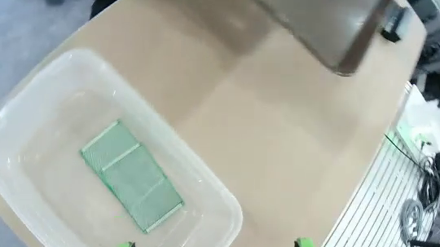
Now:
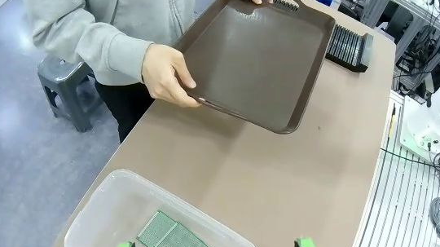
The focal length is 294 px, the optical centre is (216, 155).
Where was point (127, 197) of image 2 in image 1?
[81, 92]
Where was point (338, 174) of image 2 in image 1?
[342, 142]
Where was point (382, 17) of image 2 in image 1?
hidden
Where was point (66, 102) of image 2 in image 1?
out of view
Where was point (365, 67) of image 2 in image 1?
[397, 38]
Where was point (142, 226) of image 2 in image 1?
[90, 137]
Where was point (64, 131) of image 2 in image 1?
[32, 0]
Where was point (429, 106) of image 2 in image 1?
[439, 106]
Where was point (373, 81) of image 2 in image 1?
[399, 57]
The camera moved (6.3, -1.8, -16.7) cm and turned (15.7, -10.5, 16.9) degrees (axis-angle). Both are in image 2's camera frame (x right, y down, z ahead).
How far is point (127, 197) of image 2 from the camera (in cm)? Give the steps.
Same point in image 1: (81, 92)
Lens distortion: too large to triangulate
Depth by eye ≈ 61.9 cm
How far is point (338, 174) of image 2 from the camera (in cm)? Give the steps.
Same point in image 1: (342, 142)
Lens distortion: too large to triangulate
Depth by eye ≈ 68.4 cm
